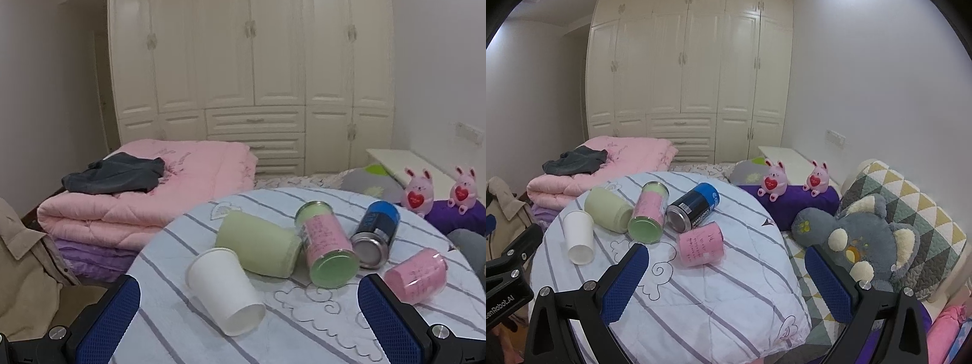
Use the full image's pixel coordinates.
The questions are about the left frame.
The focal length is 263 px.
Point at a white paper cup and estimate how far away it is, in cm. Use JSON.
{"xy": [226, 297], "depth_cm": 25.6}
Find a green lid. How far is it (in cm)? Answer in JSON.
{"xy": [334, 269], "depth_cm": 30.9}
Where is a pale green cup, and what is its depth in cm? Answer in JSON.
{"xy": [257, 244], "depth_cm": 33.6}
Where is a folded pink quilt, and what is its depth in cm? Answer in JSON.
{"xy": [151, 193], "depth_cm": 100.2}
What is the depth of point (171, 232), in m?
0.465
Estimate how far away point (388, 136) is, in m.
1.989
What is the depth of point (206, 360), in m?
0.234
